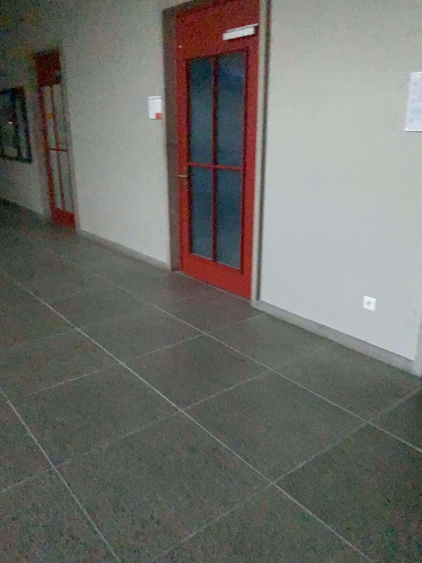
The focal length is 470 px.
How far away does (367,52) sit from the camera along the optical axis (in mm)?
2717

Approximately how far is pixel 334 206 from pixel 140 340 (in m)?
1.61

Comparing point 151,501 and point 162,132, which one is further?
point 162,132

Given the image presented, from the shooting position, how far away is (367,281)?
9.91 ft

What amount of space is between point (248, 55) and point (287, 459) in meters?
2.87

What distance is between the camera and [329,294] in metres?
3.29

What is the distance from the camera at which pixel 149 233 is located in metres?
4.95

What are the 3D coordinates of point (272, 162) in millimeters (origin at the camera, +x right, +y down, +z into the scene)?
(463, -834, 3457)

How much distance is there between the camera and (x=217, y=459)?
2109 mm

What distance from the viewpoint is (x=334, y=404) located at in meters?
2.52

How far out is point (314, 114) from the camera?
10.1 feet

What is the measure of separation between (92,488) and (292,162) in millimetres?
2427

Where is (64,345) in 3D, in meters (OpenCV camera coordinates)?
(-1.00, 0.48, 3.20)

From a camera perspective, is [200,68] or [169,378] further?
[200,68]

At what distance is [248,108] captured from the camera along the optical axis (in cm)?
360

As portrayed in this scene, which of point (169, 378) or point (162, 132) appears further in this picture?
point (162, 132)

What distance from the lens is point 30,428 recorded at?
232cm

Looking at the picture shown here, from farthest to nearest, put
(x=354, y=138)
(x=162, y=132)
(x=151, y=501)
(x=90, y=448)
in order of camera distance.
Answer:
(x=162, y=132) → (x=354, y=138) → (x=90, y=448) → (x=151, y=501)

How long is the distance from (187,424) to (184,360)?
26.5 inches

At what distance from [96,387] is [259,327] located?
1.31m

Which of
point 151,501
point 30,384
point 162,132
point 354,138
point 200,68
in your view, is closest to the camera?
point 151,501

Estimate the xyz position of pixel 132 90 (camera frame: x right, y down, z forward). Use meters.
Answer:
(-0.80, -1.89, 4.76)

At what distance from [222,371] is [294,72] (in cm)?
204
